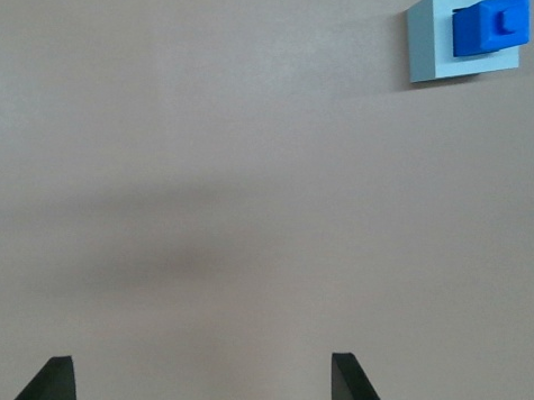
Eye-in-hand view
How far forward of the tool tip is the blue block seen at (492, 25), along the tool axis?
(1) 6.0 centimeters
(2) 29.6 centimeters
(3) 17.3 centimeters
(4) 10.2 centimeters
2
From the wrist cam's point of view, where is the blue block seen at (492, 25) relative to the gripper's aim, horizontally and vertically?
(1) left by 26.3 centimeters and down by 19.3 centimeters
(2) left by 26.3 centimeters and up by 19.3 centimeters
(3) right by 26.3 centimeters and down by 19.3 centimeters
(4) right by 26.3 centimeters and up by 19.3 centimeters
4
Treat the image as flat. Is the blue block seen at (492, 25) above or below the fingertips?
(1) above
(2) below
1
